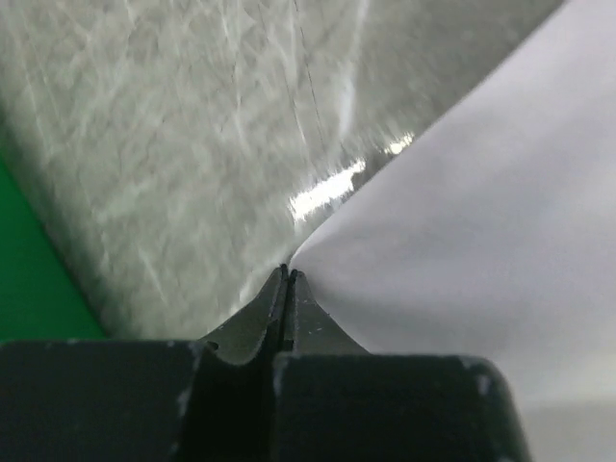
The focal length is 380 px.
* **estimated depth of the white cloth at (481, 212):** 123 millimeters.
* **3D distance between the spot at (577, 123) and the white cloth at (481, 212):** 36 millimeters.
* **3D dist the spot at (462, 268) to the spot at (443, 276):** 7 millimeters.
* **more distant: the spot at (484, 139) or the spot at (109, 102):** The spot at (109, 102).
